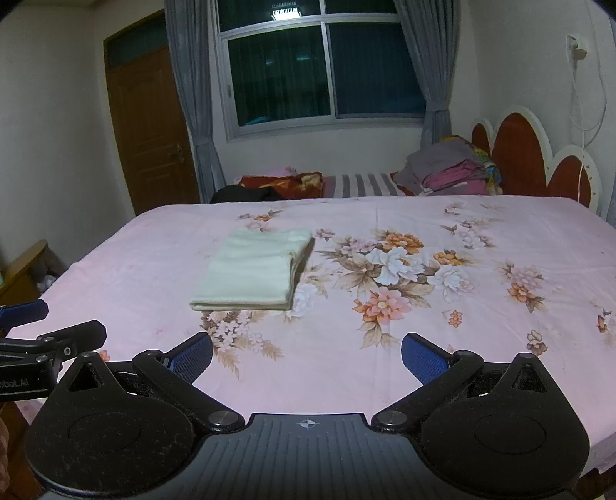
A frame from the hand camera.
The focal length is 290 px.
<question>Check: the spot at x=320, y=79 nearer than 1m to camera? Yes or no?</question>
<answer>no</answer>
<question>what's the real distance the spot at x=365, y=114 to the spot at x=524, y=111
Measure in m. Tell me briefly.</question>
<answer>Straight line: 1.26m.</answer>
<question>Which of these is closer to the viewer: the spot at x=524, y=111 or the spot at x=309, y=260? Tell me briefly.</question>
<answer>The spot at x=309, y=260, I think.</answer>
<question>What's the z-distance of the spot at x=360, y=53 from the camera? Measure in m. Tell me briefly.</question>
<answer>Roughly 1.79m.</answer>
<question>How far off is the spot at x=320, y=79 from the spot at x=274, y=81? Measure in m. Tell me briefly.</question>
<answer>roughly 0.37m</answer>
